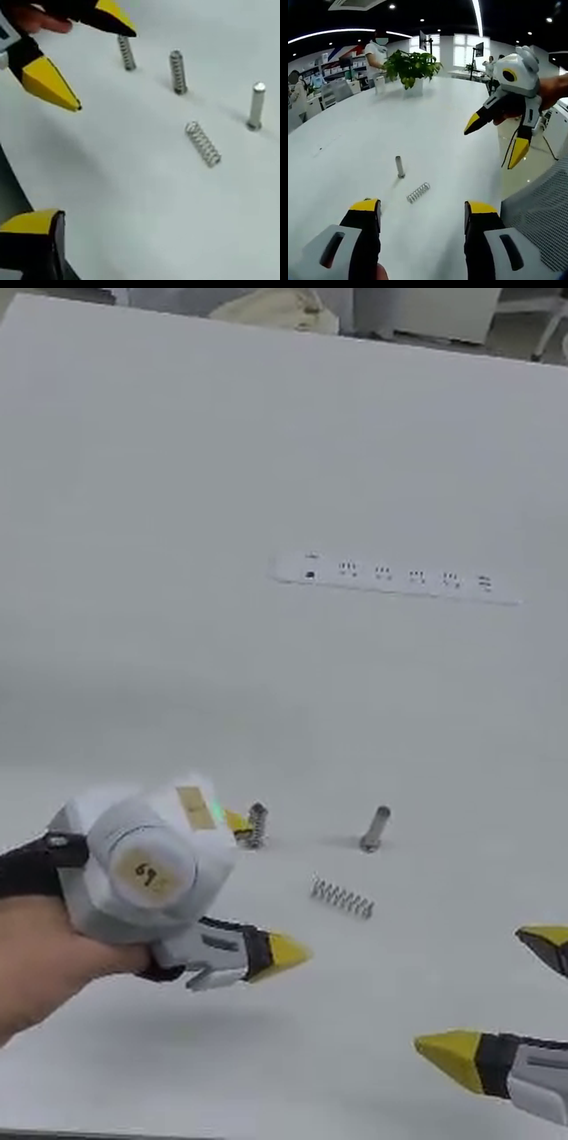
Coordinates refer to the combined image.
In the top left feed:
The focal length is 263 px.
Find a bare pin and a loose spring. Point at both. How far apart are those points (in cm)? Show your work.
Bare pin: at (257, 104), depth ≈ 24.8 cm
Loose spring: at (200, 144), depth ≈ 26.7 cm
Offset in the image plane ≈ 6.8 cm
Depth offset = 26.7 − 24.8 = 1.9 cm
Distance = √(offset in the image plane² + depth offset²) = √(6.8² + 1.9²) = 7.1 cm
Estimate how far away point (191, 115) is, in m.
0.300
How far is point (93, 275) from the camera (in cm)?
18.3
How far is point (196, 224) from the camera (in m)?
0.209
